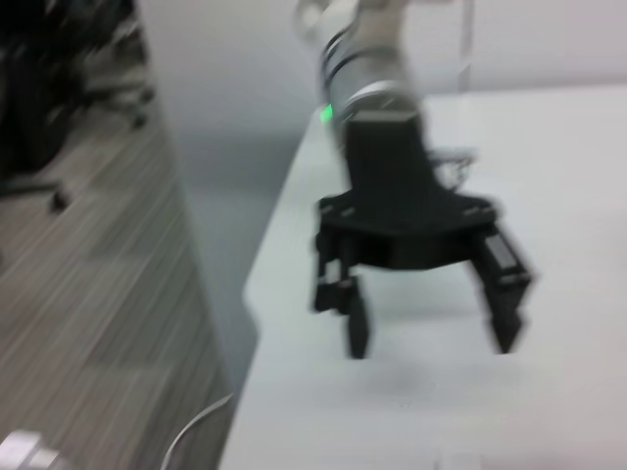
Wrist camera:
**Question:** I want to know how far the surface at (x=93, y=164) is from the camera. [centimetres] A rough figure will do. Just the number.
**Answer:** 263

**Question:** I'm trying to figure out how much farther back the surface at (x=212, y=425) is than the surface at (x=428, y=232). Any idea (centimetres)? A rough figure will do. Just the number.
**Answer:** 106

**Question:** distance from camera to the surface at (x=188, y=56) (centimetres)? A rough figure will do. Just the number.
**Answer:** 78

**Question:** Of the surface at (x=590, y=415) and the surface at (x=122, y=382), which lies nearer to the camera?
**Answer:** surface at (x=590, y=415)

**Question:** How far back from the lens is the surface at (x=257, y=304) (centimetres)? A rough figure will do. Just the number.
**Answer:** 44

